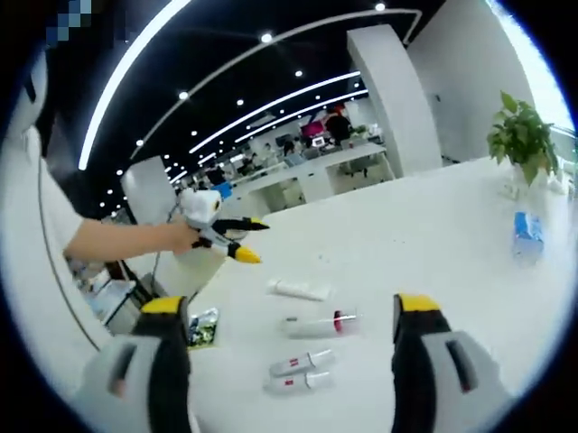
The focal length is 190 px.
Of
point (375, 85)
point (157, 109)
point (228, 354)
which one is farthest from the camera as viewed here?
point (157, 109)

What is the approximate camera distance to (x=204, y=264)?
2.660 meters

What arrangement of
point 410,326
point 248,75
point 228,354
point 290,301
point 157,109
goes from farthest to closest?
point 248,75 > point 157,109 > point 290,301 > point 228,354 > point 410,326

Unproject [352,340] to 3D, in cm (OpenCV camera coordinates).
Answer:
(11.8, 23.9, 28.5)

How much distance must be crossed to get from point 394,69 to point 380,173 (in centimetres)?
182.2

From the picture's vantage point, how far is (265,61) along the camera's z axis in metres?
2.591

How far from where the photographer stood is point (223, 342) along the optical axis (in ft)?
1.249

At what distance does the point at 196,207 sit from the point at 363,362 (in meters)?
0.418

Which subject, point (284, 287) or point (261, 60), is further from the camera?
point (261, 60)

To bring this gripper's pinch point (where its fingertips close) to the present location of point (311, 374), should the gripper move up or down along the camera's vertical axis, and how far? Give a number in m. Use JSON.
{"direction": "down", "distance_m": 0.213}

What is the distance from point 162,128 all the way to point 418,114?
475.6cm

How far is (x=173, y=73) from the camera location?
67.37 inches

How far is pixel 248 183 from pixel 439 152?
3.414 m

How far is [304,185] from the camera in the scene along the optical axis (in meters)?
2.410

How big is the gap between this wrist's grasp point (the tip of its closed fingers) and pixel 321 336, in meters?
0.280

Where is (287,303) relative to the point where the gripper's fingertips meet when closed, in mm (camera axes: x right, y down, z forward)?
(-18, 176, 325)

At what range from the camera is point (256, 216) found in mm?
2824

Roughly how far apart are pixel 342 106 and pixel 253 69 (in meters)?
3.370

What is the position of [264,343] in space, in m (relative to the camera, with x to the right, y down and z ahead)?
(-0.059, 0.290, 0.351)

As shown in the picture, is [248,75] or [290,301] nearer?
[290,301]

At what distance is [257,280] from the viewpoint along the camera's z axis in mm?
598

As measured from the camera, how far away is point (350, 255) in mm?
532

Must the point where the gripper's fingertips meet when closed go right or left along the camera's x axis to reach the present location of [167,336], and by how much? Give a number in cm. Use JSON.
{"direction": "left", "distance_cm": 6.7}

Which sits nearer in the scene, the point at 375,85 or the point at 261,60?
the point at 375,85

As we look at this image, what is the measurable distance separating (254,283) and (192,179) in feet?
17.210

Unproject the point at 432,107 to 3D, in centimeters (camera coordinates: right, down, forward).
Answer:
(240.1, -181.0, 213.1)

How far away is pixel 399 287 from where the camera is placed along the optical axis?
0.348 m
